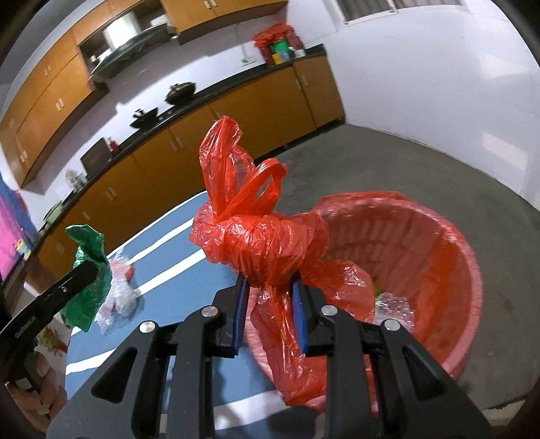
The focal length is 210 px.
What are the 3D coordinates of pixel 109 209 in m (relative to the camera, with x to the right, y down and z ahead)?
(-1.457, -0.087, 1.476)

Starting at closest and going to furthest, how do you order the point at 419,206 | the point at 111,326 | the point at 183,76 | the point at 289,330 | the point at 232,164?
1. the point at 289,330
2. the point at 232,164
3. the point at 419,206
4. the point at 111,326
5. the point at 183,76

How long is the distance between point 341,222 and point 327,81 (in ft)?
6.05

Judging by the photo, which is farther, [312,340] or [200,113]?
[200,113]

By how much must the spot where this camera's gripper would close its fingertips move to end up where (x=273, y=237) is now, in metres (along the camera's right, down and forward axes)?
(0.001, -0.028, -0.028)

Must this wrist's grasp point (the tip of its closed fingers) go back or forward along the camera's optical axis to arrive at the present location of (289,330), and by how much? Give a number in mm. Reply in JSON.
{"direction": "back", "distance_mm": 31}

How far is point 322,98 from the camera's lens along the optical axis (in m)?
1.64

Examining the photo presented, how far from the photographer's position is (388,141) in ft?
4.30

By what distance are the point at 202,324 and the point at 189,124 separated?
1.67 m

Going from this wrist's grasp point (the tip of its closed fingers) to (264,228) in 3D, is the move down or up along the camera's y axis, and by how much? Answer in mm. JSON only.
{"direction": "up", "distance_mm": 32}

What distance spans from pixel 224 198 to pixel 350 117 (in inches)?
81.05

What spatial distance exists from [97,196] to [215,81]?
62.44 inches

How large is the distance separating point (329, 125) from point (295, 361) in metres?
2.15

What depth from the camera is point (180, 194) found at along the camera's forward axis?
1.68 meters

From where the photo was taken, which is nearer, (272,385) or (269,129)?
(272,385)

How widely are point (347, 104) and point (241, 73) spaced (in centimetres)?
111.3

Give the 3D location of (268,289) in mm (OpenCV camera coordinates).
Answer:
(-1, 37, 105)

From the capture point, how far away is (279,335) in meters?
0.10

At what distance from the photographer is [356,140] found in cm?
151.1

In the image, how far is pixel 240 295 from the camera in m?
0.09

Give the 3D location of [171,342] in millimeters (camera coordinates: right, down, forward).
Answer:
(-37, 47, 62)

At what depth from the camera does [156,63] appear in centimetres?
140.9

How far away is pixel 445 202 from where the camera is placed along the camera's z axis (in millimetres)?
737

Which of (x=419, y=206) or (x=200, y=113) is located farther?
(x=200, y=113)

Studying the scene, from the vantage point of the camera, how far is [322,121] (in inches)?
69.33

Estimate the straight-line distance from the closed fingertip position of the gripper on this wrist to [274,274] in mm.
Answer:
30

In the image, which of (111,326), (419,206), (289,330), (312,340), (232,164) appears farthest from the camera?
(111,326)
